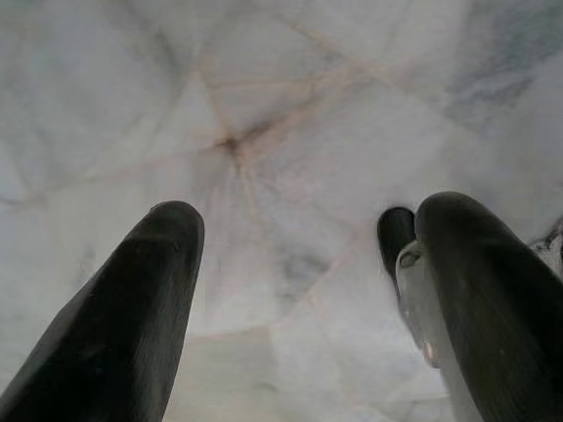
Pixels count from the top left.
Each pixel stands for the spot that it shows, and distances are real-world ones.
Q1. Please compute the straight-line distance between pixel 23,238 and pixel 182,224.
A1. About 873 millimeters.

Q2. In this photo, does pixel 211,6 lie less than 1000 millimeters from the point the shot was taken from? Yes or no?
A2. Yes.

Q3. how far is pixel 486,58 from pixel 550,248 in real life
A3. About 304 millimeters.

